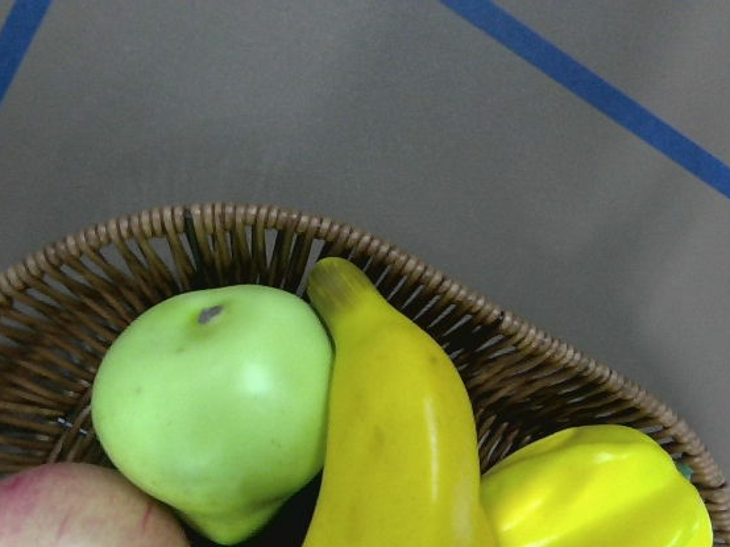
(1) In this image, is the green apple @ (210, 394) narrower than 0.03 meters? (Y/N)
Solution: N
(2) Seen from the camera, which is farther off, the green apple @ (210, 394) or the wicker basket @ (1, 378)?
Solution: wicker basket
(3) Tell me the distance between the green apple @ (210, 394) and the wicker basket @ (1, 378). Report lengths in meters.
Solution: 0.08
